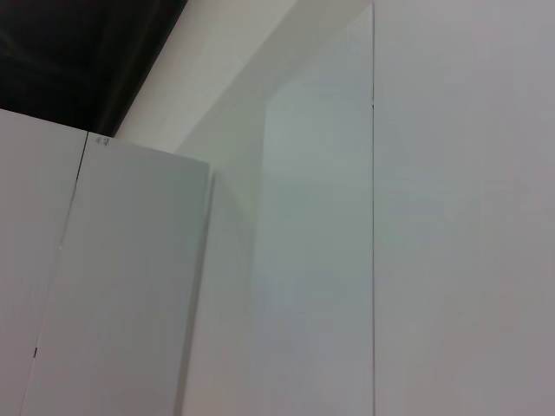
[request] Identify the one closer to the camera: the spot at pixel [218, 104] or the spot at pixel [121, 255].
[reply] It's the spot at pixel [121, 255].
[request] distance from camera to the spot at pixel [19, 92] (m)? No need to be exact.
[reply] The spot at pixel [19, 92] sits about 3.4 metres away.
[request] For this image, determine the depth of the spot at pixel [177, 379]. Report lengths in m. No need to be exact.
[reply] Around 1.3 metres.
[request] Tell me the distance between the spot at pixel [177, 379] and the spot at pixel [44, 199]. Report lengths in m. No need to be exact.
[reply] I get 0.5 metres.
[request] I'd like the distance from the camera to the spot at pixel [110, 296]. Report lengths in m. No need to be exact.
[reply] Looks like 1.3 metres.
[request] How much distance separates the camera from the spot at pixel [59, 367] (m)? No need to be exact.
[reply] About 1.2 metres.
[request] the depth at the spot at pixel [44, 199] (m)? No need to be exact.
[reply] It's roughly 1.3 metres from the lens.
